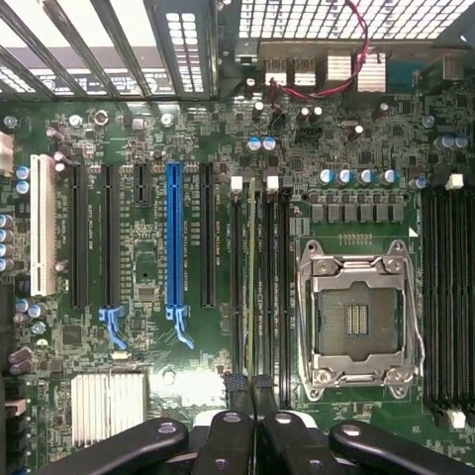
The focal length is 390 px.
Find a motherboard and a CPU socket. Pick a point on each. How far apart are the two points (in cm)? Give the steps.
Motherboard: pixel (189, 242), depth: about 25.2 cm
CPU socket: pixel (359, 332), depth: about 25.1 cm
Gap in the image plane: about 12.4 cm
Depth gap = 25.2 - 25.1 = 0.1 cm
Straight-line distance = sqrt(gap in the image plane^2 + depth gap^2) = sqrt(12.4^2 + 0.1^2) = 12.4 cm
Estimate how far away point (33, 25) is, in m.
0.167
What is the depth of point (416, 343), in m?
0.253
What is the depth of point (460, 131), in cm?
25.8
